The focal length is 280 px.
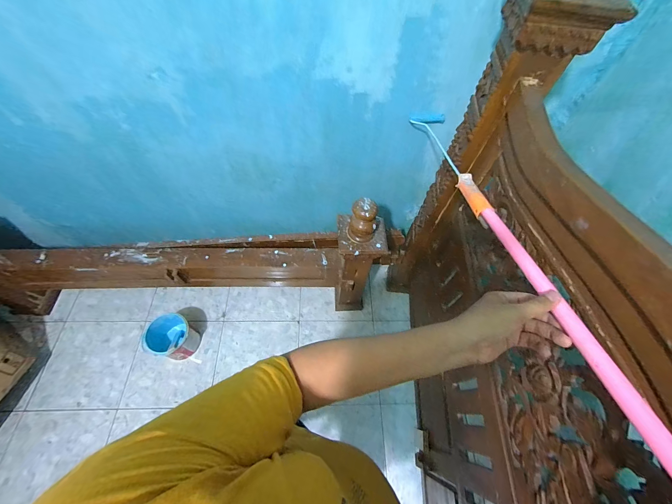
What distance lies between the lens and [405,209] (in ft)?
4.258

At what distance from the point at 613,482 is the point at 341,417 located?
106.1cm

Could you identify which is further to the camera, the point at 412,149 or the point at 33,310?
the point at 33,310

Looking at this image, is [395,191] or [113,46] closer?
[113,46]

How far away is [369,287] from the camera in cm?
157.6

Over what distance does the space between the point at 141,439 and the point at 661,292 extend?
518mm

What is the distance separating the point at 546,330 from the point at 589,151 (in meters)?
0.832

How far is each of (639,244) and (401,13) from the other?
0.691 m

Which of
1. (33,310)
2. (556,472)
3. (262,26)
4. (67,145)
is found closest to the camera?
(556,472)

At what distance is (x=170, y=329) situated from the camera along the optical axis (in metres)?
1.346

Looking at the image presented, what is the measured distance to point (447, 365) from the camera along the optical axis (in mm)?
348

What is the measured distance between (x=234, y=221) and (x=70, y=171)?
2.136 feet

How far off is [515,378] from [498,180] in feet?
1.413

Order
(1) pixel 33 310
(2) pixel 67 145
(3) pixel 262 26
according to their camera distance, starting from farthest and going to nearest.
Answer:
(1) pixel 33 310 → (2) pixel 67 145 → (3) pixel 262 26

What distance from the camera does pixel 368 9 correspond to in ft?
2.201

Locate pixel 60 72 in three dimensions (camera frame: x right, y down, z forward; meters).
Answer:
(-0.789, -0.514, 0.808)

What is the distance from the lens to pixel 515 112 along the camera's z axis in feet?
1.994

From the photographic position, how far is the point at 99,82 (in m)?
0.827

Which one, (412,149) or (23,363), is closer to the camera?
(412,149)

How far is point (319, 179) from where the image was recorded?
117.4cm

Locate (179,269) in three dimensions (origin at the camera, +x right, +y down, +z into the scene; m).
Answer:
(-0.651, 0.072, 1.177)

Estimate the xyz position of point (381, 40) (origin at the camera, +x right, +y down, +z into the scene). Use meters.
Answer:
(0.118, -0.547, 0.729)

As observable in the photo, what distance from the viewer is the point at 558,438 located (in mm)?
445
